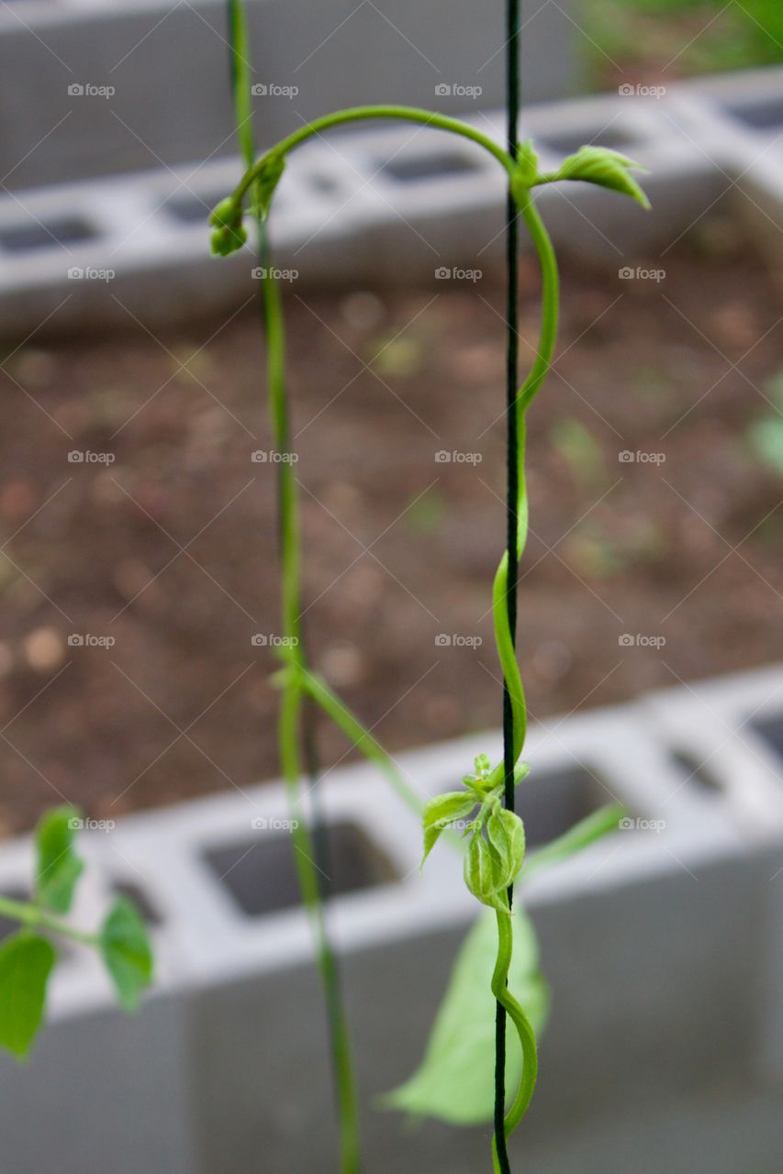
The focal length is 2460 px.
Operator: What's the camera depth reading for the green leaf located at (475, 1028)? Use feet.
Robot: 3.3
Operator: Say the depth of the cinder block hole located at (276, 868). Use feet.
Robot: 5.6
